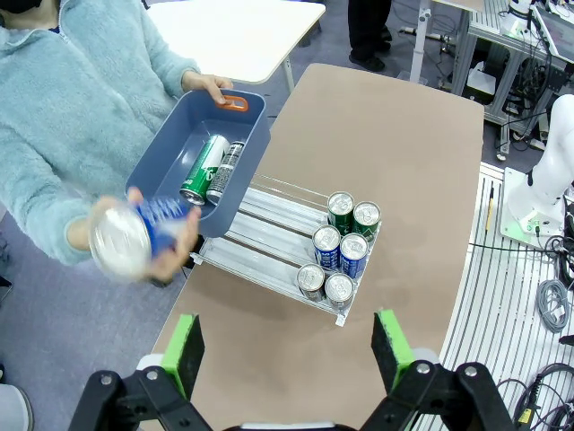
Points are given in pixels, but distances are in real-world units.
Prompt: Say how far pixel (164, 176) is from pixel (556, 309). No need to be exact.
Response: Approximately 42 in

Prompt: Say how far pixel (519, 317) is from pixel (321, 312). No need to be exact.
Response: Approximately 22 in

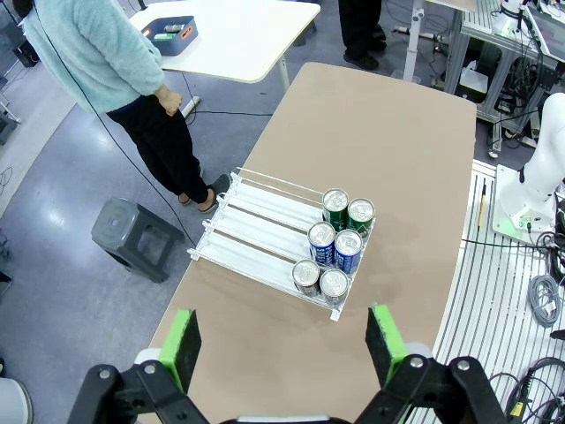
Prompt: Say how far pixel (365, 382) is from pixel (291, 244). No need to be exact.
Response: Approximately 14 in

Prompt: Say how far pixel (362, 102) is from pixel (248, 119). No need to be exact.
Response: Approximately 56 in

